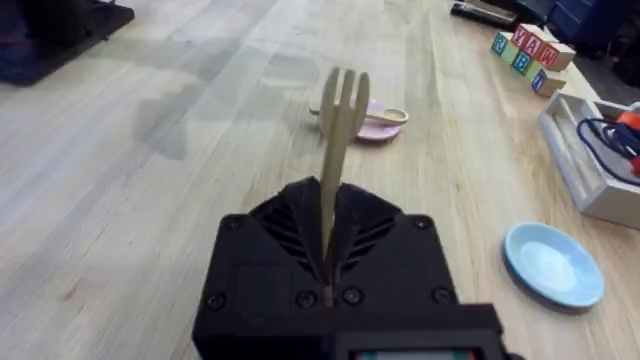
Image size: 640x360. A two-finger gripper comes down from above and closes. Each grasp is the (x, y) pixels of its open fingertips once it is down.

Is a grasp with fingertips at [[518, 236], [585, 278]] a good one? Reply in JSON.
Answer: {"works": false, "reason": "too_narrow"}

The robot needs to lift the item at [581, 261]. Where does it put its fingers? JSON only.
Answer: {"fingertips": [[502, 228], [599, 310]]}

